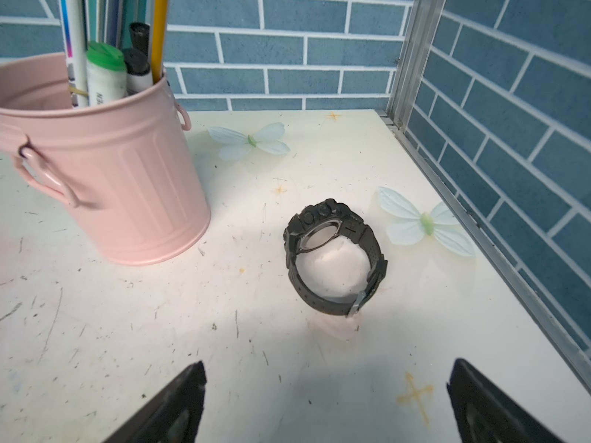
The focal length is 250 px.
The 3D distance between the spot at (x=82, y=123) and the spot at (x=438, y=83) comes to 44.2 centimeters.
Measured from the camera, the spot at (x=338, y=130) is 38.5 centimeters away.
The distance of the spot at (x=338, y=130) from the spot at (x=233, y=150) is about 16.1 centimeters.
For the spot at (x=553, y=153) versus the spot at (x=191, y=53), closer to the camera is the spot at (x=553, y=153).
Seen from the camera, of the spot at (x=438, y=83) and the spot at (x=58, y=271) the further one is the spot at (x=438, y=83).
